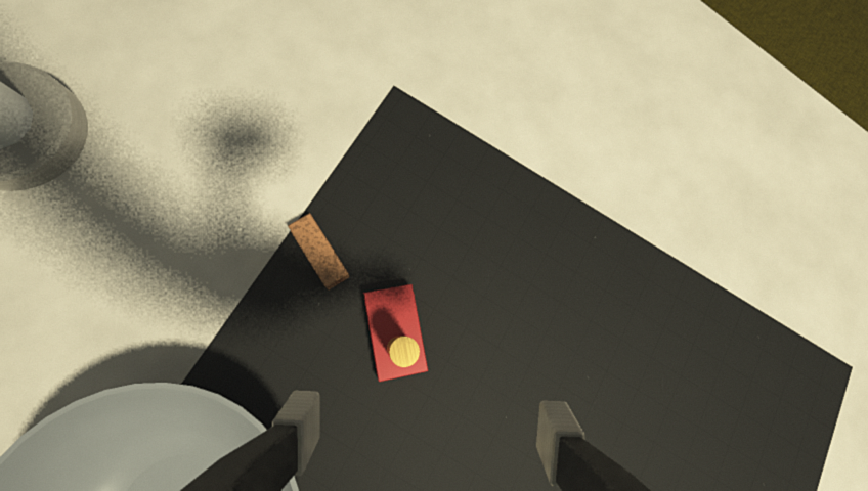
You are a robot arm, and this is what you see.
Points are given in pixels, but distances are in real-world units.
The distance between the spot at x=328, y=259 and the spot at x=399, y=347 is 3.6 in.
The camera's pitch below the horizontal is 76 degrees.
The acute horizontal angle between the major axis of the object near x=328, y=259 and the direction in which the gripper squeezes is 54 degrees.
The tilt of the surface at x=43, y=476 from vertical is 35 degrees.
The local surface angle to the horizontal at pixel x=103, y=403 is 69 degrees.
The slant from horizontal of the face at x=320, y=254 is 0 degrees.
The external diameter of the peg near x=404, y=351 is 0.7 in.
